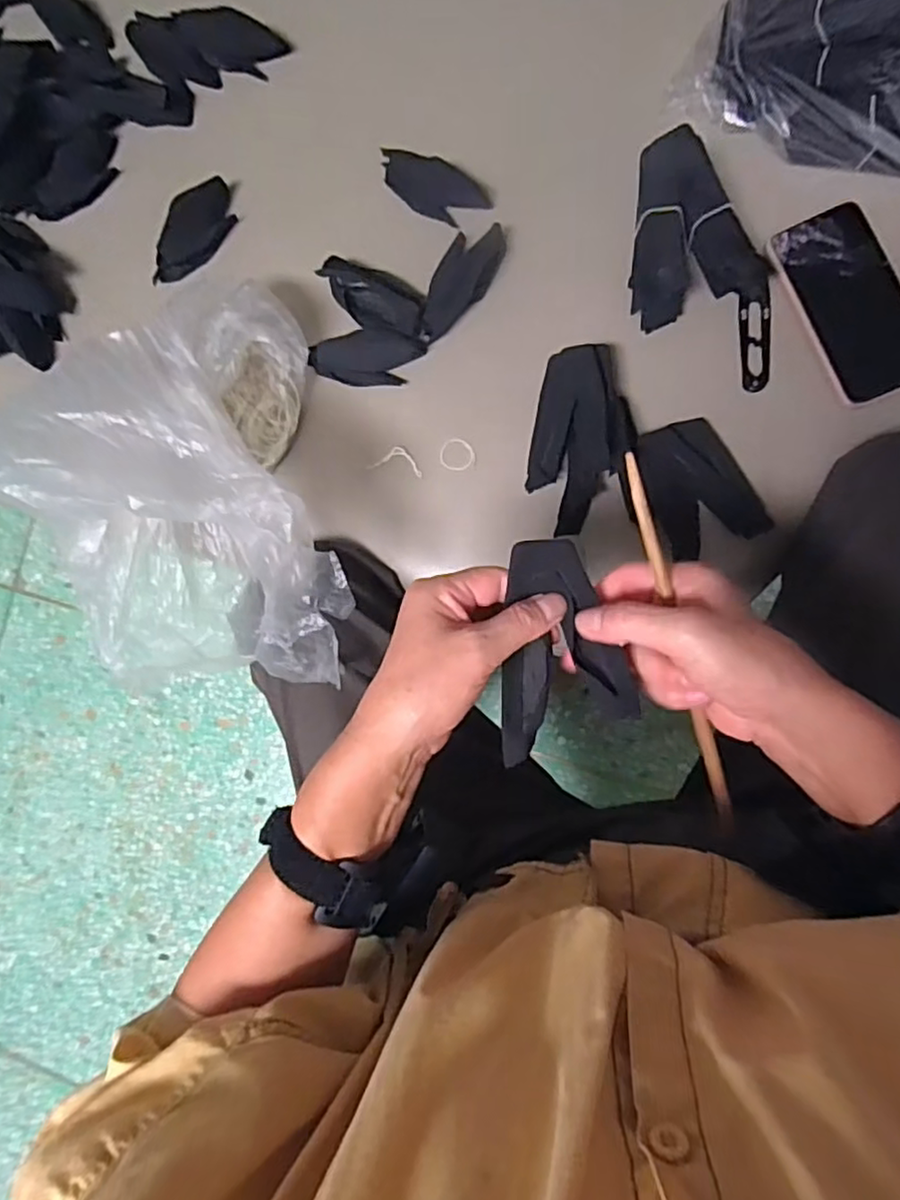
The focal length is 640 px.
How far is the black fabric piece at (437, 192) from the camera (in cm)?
57.5
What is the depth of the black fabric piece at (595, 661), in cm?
34.3
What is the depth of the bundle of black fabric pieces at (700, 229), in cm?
50.3
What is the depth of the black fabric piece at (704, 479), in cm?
50.8
